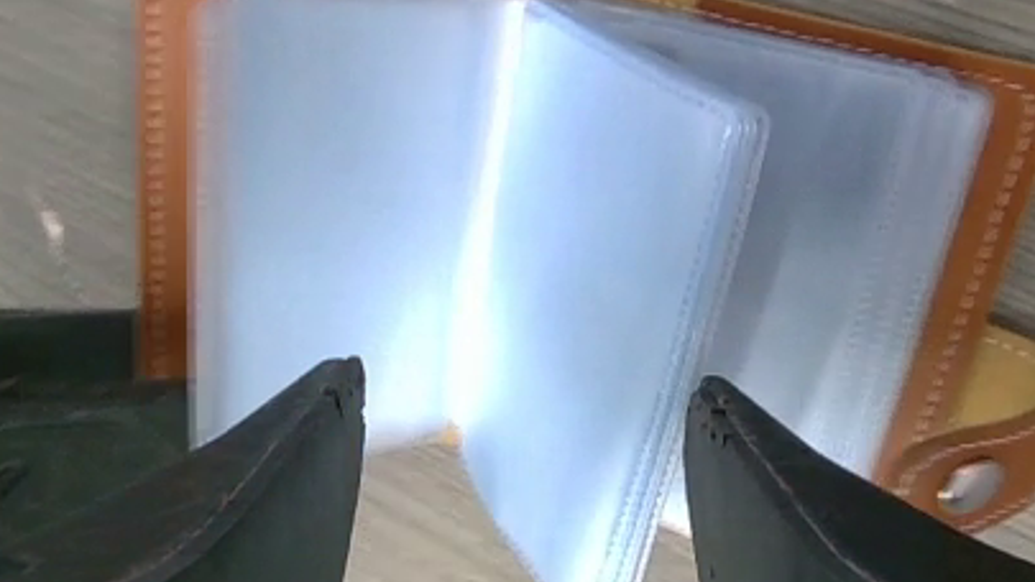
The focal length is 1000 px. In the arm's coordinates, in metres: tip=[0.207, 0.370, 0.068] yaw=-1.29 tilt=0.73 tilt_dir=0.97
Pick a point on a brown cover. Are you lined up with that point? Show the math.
Brown cover: at (990, 394)
Going straight down, the gripper lands at: (558, 364)
Offset right in the picture ≈ 0.061 m
Offset up in the picture ≈ -0.003 m
Picture right, in the arm's axes = (cos(yaw), sin(yaw)) = (cos(-1.29), sin(-1.29)) = (0.277, -0.961)
Picture up, in the arm's axes = (-sin(yaw), cos(yaw)) = (0.961, 0.277)
Move = offset right · picture right + offset up · picture up = 0.061 · (0.277, -0.961) + (-0.003) · (0.961, 0.277) = (0.014, -0.059) m
Goal = tip + move = (0.207, 0.370) + (0.014, -0.059) = (0.221, 0.311) m
Length of the move = √(0.014² + (-0.059)²) = 0.061 m
Lined up (within 0.02 m)? 0.061 ≥ 0.02, so no
